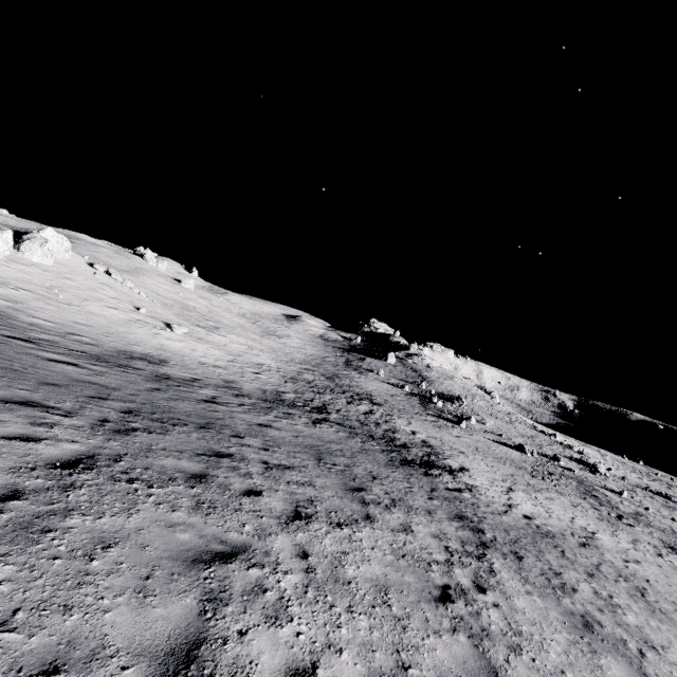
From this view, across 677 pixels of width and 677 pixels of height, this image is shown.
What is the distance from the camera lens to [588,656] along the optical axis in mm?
6145

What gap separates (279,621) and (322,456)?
8597 mm

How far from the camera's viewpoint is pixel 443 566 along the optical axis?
7.36m

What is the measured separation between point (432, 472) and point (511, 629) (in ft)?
38.1

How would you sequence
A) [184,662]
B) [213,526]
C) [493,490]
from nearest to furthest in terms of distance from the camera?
[184,662], [213,526], [493,490]

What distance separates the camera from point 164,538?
4.62 meters

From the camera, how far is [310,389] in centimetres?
3350

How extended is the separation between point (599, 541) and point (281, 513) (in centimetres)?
1725

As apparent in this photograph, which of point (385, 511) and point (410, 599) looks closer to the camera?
point (410, 599)

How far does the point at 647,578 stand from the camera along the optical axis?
12945 millimetres

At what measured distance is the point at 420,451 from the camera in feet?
73.5

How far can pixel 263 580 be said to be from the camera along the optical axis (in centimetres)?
459

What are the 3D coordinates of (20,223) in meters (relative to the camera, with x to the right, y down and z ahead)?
(-57.11, -20.62, 60.81)

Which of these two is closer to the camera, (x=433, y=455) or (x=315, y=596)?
(x=315, y=596)

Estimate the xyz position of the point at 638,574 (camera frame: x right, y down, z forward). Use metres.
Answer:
(11.40, 8.99, 12.87)

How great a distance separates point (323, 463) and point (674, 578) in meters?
16.1

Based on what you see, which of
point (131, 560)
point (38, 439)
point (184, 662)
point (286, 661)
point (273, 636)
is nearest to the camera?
point (184, 662)

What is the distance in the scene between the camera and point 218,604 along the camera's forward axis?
12.7 feet

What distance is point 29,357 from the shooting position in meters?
11.6

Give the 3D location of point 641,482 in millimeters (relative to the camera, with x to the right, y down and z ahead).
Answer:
(44066, 20995, 49219)

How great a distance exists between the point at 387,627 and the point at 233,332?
5320cm

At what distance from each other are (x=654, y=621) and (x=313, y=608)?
1067cm

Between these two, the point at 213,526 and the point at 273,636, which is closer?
the point at 273,636
